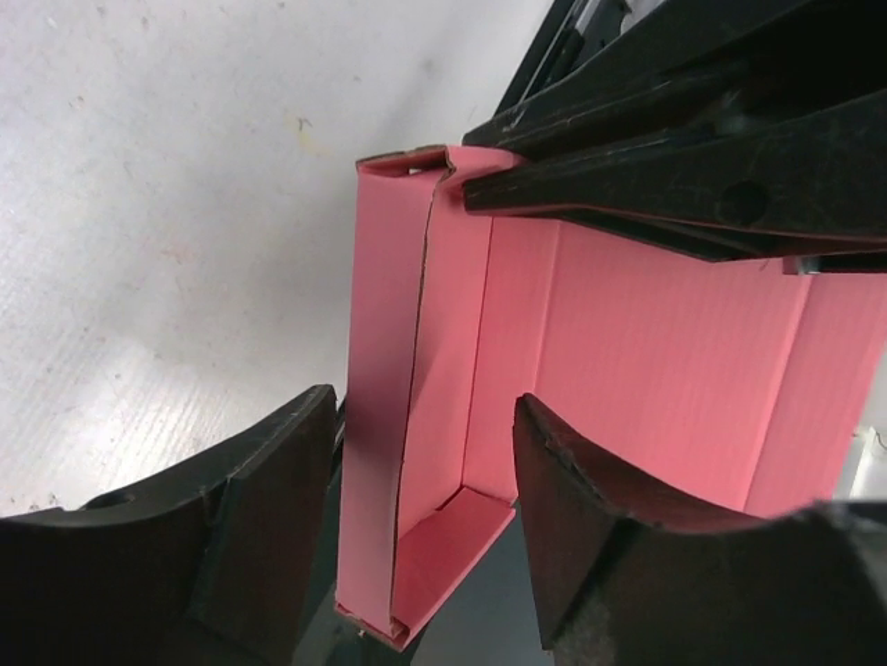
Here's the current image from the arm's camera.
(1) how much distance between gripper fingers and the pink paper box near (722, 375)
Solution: It measures 9.4 cm.
